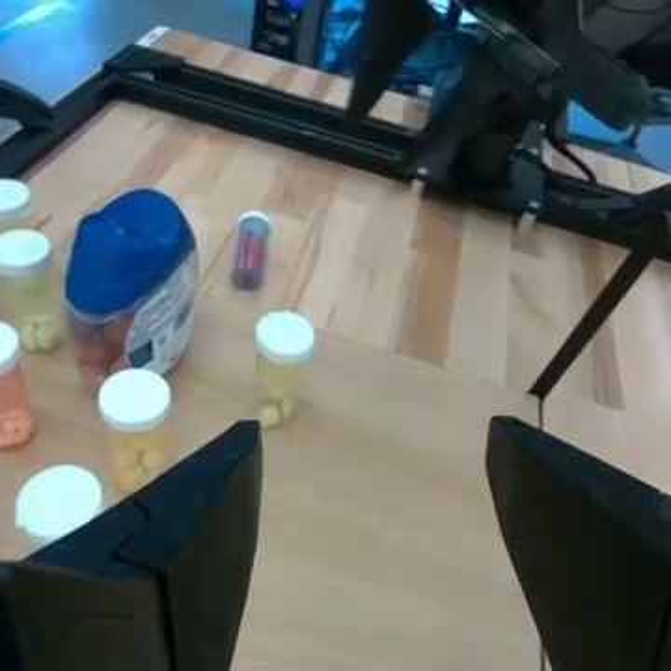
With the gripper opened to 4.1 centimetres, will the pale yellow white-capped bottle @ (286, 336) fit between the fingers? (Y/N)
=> Y
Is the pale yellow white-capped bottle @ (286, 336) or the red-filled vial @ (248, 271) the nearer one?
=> the pale yellow white-capped bottle
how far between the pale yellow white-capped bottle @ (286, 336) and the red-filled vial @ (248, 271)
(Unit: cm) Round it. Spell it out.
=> seventeen centimetres
